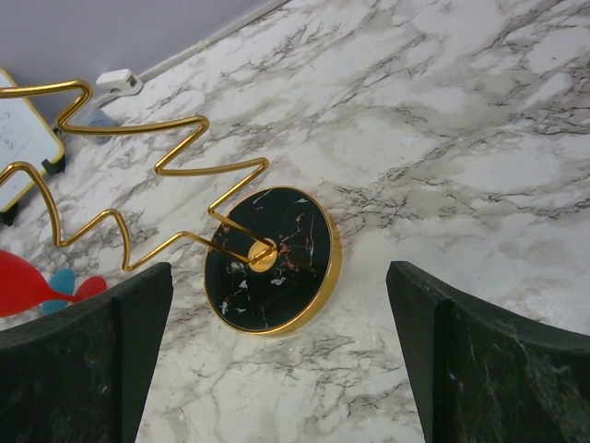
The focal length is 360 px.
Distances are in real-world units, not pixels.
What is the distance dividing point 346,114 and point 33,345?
386mm

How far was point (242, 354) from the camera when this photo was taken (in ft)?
1.181

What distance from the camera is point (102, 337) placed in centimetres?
9.3

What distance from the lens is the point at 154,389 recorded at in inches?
15.65

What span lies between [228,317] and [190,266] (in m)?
0.108

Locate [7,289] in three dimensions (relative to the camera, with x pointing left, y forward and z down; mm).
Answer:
(315, 391, 72)

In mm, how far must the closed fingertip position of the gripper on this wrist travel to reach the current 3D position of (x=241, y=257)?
220

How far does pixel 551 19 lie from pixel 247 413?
0.462m

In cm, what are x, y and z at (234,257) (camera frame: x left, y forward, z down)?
(6.6, 38.5, 3.7)

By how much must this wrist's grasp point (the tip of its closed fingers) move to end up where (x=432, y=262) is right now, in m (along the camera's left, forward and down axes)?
(-0.122, 0.156, 0.015)

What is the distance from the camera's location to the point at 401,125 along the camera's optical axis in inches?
14.54

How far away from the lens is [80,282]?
535 millimetres

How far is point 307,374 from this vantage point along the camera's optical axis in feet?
1.055

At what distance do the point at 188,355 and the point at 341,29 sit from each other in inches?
17.25

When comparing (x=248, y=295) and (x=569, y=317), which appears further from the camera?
(x=248, y=295)

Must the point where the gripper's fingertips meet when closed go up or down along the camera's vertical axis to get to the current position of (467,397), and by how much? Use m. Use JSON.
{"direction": "down", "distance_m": 0.022}

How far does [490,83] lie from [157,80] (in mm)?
550

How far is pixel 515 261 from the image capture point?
0.276 meters

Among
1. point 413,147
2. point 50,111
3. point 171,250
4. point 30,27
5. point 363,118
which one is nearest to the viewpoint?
point 413,147

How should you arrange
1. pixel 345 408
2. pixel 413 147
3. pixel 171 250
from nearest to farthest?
pixel 345 408 → pixel 413 147 → pixel 171 250

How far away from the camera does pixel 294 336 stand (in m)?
0.341

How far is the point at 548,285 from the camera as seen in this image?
26.1 cm

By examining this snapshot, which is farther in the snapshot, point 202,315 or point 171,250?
point 171,250

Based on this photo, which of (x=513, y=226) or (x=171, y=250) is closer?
(x=513, y=226)

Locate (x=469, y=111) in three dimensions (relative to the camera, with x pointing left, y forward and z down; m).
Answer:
(-0.163, 0.340, -0.106)

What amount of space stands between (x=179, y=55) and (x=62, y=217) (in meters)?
0.353

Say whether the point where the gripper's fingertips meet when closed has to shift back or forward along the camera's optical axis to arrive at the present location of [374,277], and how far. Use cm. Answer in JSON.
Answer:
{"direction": "forward", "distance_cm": 17.6}
